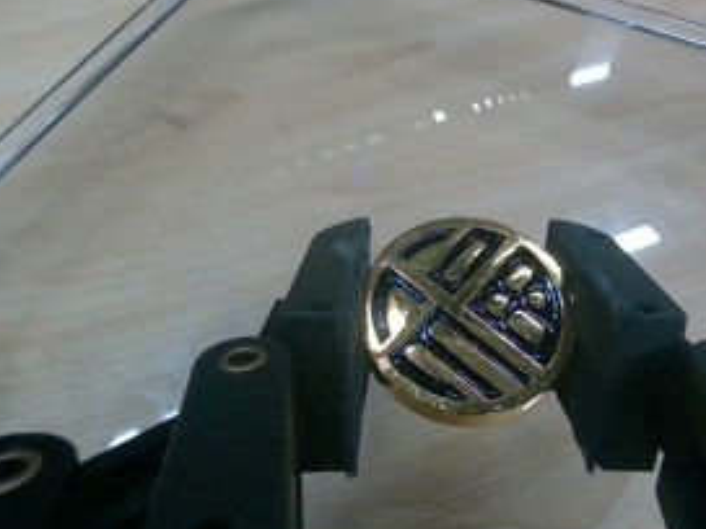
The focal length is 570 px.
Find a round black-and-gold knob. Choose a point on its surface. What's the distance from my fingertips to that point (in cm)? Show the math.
Where the fingertips would meet: pixel (453, 286), depth ≈ 11.4 cm
Round black-and-gold knob: pixel (468, 322), depth ≈ 8.7 cm
Forward = object depth − fingertip depth = 8.7 − 11.4 = -2.7 cm
Right of the fingertips ≈ 0.0 cm
Down from the fingertips ≈ 0.4 cm
Distance = √(forward² + right² + down²) = √((-2.7)² + 0.0² + 0.4²) = 2.7 cm
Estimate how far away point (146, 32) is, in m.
0.209
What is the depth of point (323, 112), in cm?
18.9
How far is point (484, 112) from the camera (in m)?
0.189
